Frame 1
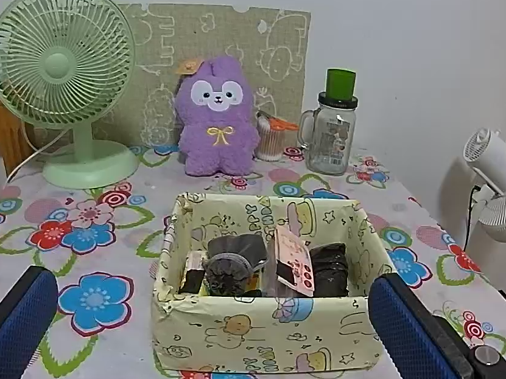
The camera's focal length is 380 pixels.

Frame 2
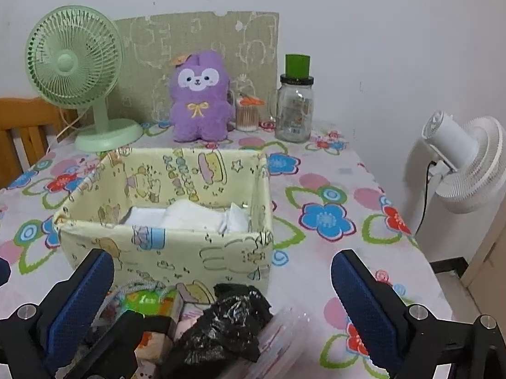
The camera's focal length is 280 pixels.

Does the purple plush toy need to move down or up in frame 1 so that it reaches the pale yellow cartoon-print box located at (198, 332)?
Down
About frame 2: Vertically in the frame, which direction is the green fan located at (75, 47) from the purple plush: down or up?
Up
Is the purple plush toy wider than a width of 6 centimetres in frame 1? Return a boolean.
True
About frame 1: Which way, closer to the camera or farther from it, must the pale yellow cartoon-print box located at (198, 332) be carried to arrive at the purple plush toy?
Farther
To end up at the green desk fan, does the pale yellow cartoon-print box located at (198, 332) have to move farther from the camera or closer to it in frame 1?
Farther
